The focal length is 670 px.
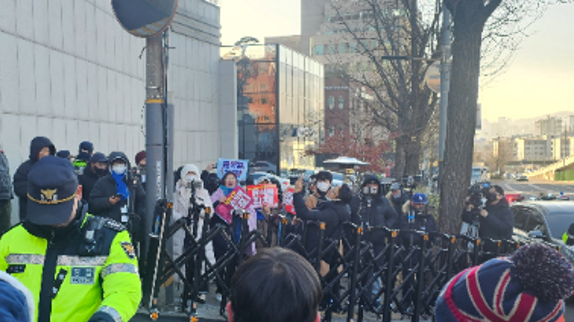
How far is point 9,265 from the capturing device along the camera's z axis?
314 centimetres

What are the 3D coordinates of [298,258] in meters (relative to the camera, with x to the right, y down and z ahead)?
(0.05, 0.42, 2.87)

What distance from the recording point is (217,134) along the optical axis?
1305 inches

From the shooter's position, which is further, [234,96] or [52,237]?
[234,96]

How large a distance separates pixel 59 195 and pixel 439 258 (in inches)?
316

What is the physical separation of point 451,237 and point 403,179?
14.5m

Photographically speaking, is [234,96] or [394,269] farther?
[234,96]

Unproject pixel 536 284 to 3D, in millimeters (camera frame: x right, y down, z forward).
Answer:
(834, 422, 2376)

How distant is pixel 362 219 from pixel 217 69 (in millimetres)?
21936

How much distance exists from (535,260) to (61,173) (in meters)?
2.11

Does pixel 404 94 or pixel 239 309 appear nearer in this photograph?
pixel 239 309

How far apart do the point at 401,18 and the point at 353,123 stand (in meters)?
33.6

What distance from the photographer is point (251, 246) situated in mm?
10035

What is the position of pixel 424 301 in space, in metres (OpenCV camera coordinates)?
(1.94, 2.02, 9.85)

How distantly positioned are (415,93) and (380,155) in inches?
797

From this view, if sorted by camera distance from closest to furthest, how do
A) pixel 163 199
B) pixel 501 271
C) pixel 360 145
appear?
pixel 501 271
pixel 163 199
pixel 360 145

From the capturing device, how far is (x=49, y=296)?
3088 mm

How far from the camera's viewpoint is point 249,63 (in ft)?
174

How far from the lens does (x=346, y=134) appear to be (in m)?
61.3

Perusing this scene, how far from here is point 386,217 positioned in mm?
11442

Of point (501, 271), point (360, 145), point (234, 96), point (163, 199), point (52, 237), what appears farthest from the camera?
point (360, 145)

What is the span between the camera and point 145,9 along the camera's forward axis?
26.9ft

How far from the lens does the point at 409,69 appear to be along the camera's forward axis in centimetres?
2917
